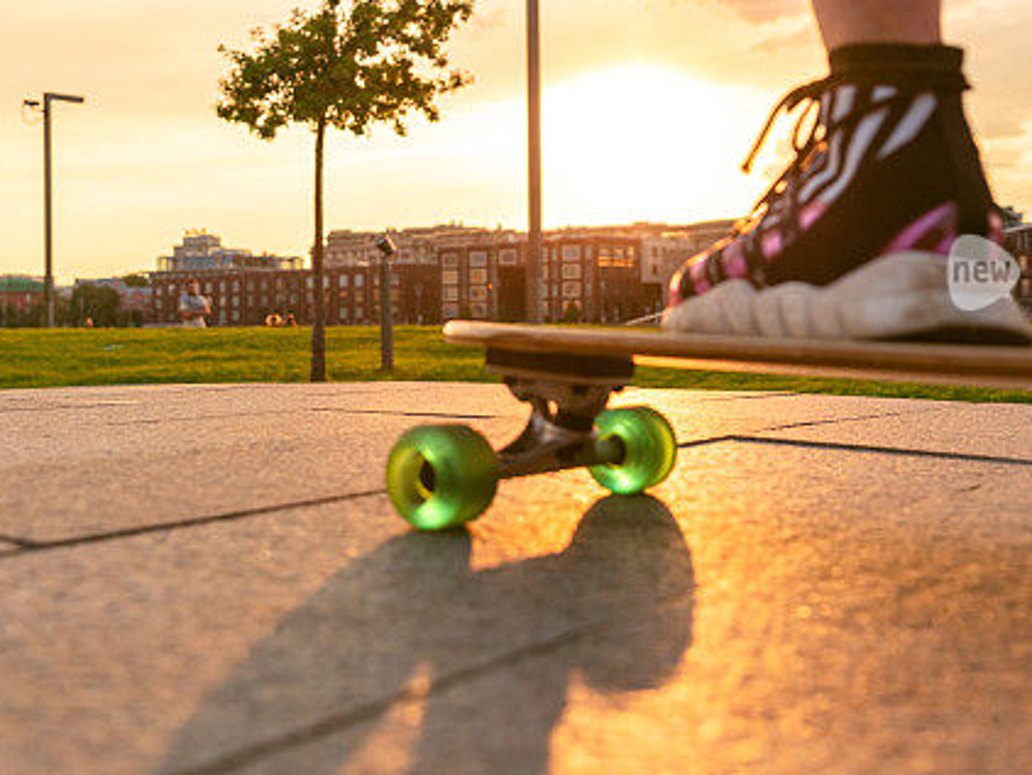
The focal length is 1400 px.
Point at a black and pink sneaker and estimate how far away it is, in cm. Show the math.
Position in the image: (862, 213)
Endpoints: (759, 331), (964, 77)
Apparent size = √((964 − 759)² + (331 − 77)²) = 326 px
Physical size ≈ 18.5 cm
Distance = focal length × physical size ÷ apparent size = 1400 × 18.5 ÷ 326 = 79.4 cm
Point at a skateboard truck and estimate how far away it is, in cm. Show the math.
Position in the image: (541, 446)
Endpoints: (390, 482), (651, 409)
Apparent size = √((651 − 390)² + (482 − 409)²) = 271 px
Physical size ≈ 19.5 cm
Distance = focal length × physical size ÷ apparent size = 1400 × 19.5 ÷ 271 = 100.7 cm
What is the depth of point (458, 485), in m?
0.875
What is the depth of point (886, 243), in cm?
77.2
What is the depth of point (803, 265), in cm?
79.5
